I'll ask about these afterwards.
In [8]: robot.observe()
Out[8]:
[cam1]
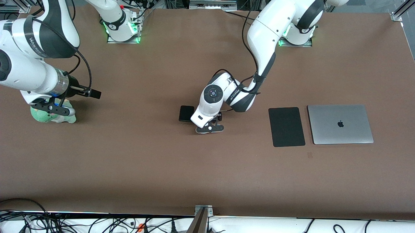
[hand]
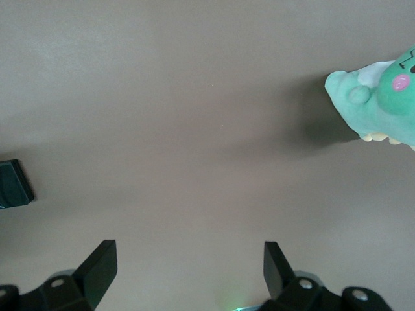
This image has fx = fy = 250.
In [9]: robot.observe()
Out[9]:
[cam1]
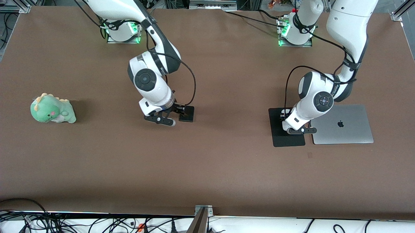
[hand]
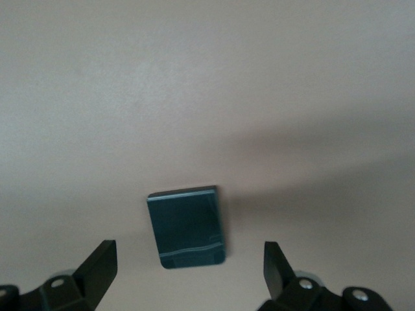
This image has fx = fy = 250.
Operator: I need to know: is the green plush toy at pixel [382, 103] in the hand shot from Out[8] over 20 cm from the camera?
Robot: yes
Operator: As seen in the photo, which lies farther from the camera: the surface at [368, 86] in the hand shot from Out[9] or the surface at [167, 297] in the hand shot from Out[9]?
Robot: the surface at [167, 297] in the hand shot from Out[9]
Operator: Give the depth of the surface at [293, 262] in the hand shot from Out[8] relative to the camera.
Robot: about 54.8 cm
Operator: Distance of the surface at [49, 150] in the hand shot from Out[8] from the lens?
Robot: about 42.9 cm
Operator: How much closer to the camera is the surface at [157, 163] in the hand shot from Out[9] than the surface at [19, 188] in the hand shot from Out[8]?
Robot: 17.0 cm
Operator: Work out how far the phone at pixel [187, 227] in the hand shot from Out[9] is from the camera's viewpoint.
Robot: about 25.8 cm
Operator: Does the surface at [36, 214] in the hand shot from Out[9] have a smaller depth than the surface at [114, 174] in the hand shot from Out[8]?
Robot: yes
